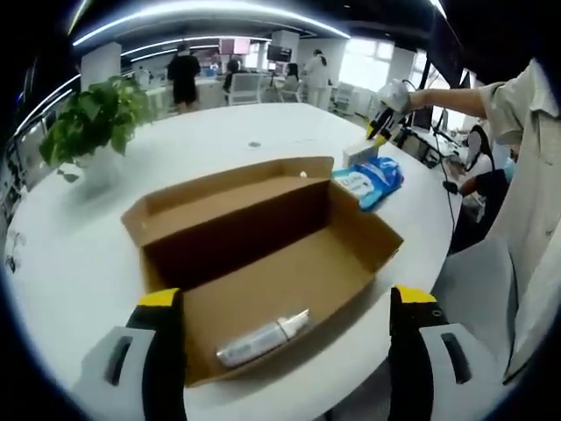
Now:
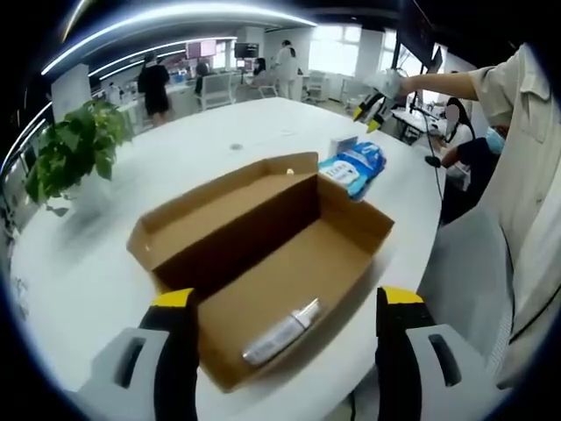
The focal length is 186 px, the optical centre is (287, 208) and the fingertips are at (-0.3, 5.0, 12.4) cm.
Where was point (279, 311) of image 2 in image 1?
[266, 314]
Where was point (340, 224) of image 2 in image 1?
[347, 236]
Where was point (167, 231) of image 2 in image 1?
[169, 213]
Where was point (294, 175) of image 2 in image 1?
[306, 178]
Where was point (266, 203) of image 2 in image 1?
[272, 201]
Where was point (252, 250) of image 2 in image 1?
[251, 246]
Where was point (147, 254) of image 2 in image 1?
[141, 231]
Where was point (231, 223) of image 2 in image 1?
[233, 214]
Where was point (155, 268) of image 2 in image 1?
[145, 245]
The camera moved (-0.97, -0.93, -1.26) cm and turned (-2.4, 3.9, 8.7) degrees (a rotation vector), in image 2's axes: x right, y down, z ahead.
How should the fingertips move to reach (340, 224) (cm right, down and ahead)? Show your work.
Match in image 1: (347, 236)
Lens distortion: small
Corrected for the turn = (347, 236) rotated by (2.4, -3.9, -8.7) degrees = (336, 219)
Disparity in y = 219 - 224 = -5 px, too small to triangulate
Depth ≈ 31.9 cm
Right of the camera ≈ 9.4 cm
Down from the camera ≈ 2.8 cm
Offset = (right, down, depth) - fingertips = (9.4, 2.8, 31.9) - (-0.3, 5.0, 12.4) = (9.7, -2.2, 19.5) cm
Between the fingers? no
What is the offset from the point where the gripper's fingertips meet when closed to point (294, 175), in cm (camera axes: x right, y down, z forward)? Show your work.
Match in image 1: (306, 178)
Lens distortion: small
Corrected for the turn = (306, 178) rotated by (2.4, -3.9, -8.7) degrees = (288, 169)
Disparity in x = 288 - 294 = -6 px, too small to triangulate
Depth ≈ 33.6 cm
Right of the camera ≈ 1.2 cm
Down from the camera ≈ -6.1 cm
Offset = (right, down, depth) - fingertips = (1.2, -6.1, 33.6) - (-0.3, 5.0, 12.4) = (1.5, -11.1, 21.2) cm
Between the fingers? no
